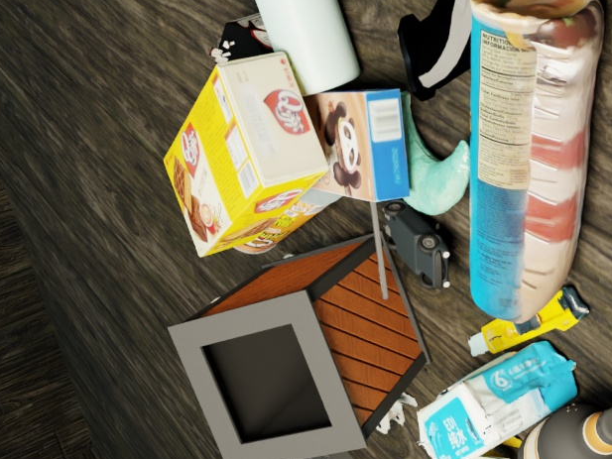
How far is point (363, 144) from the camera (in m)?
0.752
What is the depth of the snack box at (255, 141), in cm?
81.8
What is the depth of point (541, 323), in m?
0.727
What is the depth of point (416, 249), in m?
0.767
